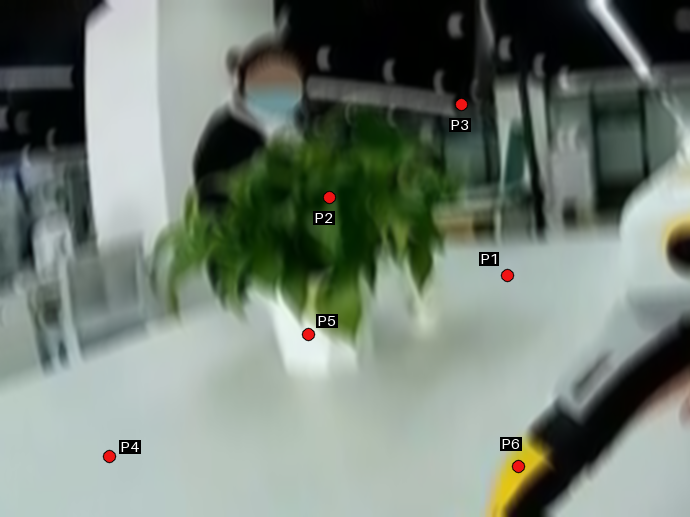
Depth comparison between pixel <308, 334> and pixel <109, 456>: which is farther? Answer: Pixel <308, 334>, it's more distant.
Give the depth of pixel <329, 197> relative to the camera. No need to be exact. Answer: Roughly 0.60 m from the viewpoint.
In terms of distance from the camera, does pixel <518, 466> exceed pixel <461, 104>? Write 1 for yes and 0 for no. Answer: 0
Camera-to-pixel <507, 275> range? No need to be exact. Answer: I'd estimate 1.16 m.
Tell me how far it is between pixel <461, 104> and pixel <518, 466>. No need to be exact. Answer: Around 5.53 m, point to point.
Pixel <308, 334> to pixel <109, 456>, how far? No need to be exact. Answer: The distance is about 0.30 m.
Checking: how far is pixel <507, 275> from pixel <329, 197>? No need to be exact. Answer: My estimate is 0.69 m.
